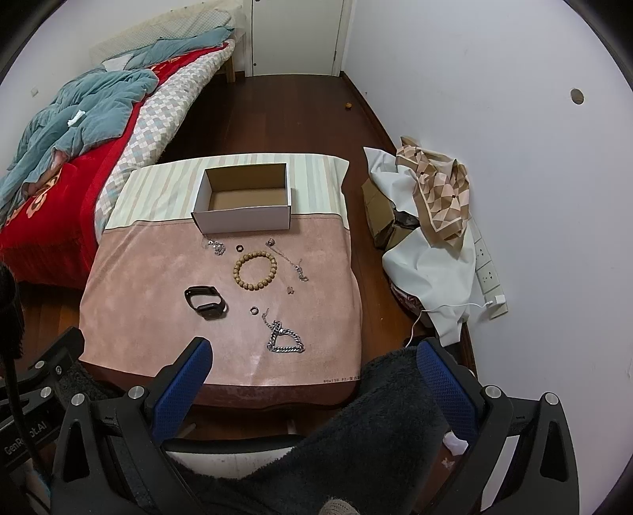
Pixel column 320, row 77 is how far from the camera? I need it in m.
about 1.875 m
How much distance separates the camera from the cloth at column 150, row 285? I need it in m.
about 0.394 m
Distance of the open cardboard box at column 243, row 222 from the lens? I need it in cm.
about 44.4 cm
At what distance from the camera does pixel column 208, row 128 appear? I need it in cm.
about 133.0 cm
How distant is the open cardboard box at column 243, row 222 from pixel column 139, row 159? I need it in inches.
about 19.1 in
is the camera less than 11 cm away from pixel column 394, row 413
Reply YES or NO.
NO
